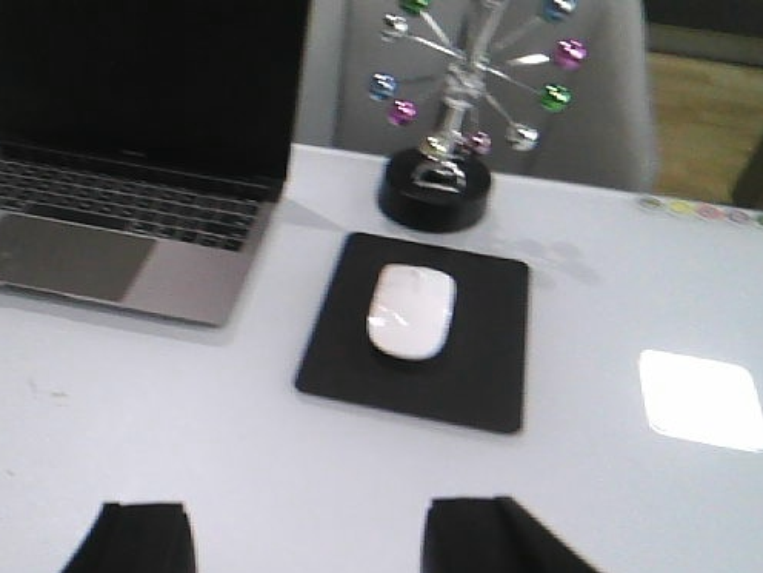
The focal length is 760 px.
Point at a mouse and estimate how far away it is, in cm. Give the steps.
Pixel: (413, 301)
Opposite edges: (370, 302), (451, 322)
Size in the image = √((451 − 370)² + (322 − 302)²) = 83 px
Real size ≈ 6.2 cm
Distance = focal length × real size ÷ size in the image = 760 × 6.2 ÷ 83 = 56.8 cm
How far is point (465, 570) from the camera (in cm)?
9.8
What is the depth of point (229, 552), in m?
0.441
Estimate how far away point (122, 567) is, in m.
0.095
